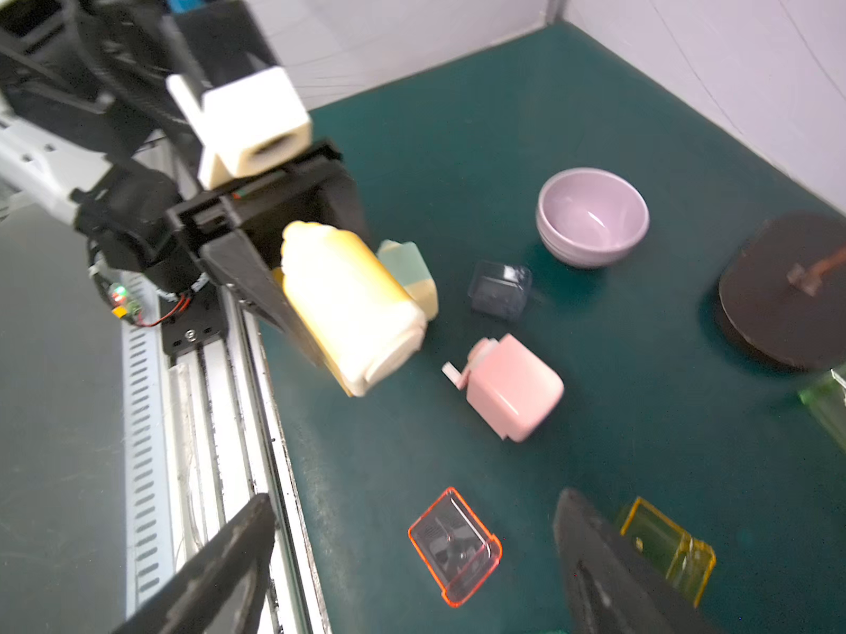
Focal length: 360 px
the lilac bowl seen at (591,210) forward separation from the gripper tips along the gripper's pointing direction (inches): 14.8
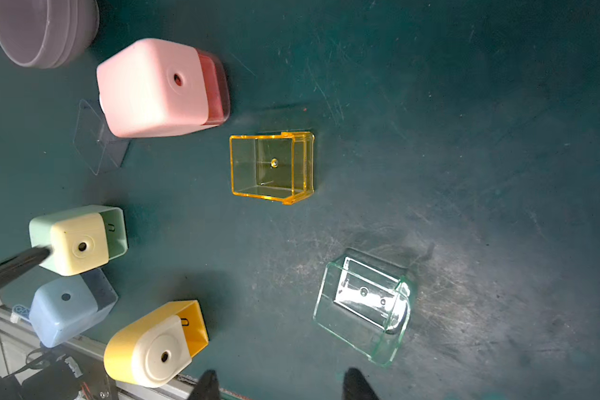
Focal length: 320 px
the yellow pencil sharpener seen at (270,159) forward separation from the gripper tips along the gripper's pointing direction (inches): 7.6
